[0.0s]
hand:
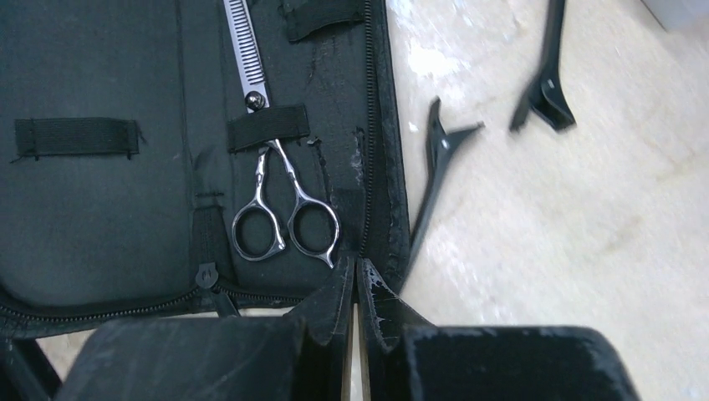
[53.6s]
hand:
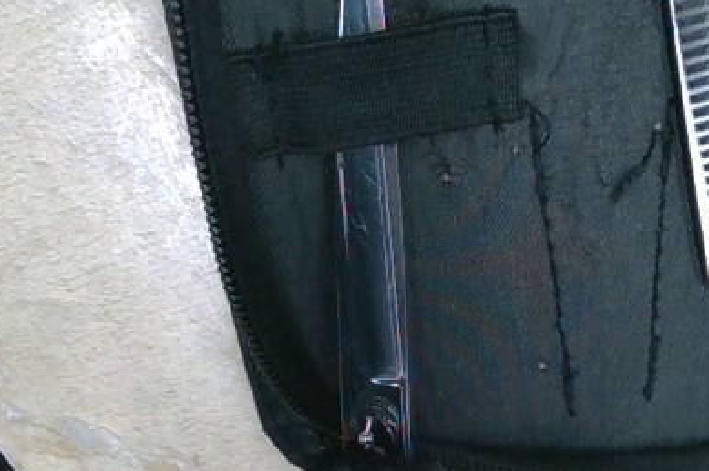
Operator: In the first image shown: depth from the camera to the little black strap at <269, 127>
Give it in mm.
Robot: 172 millimeters.
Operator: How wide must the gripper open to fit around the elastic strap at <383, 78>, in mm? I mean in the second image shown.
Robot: 16 millimeters.
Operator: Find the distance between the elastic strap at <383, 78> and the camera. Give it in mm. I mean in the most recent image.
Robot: 115 millimeters.
